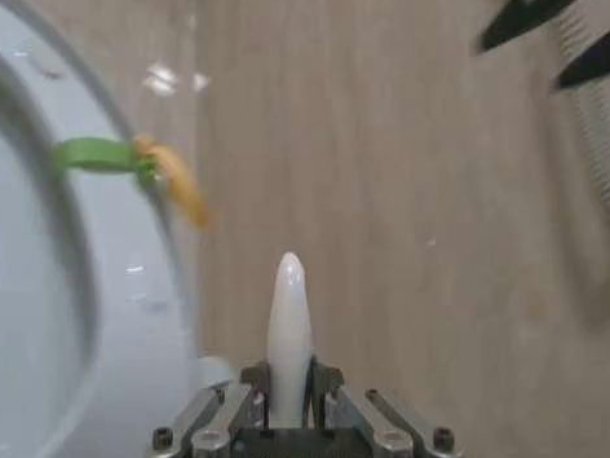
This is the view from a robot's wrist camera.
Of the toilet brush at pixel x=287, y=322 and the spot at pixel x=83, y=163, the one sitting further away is the spot at pixel x=83, y=163.
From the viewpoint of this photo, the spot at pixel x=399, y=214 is 60.5 centimeters away.
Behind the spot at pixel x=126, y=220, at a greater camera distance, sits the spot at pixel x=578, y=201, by 9.2 centimeters.
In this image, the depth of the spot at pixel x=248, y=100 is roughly 85.4 centimeters.
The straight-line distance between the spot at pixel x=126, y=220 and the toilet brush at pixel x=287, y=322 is 24.2 centimeters.
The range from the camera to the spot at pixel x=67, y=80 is 41.7 centimeters.
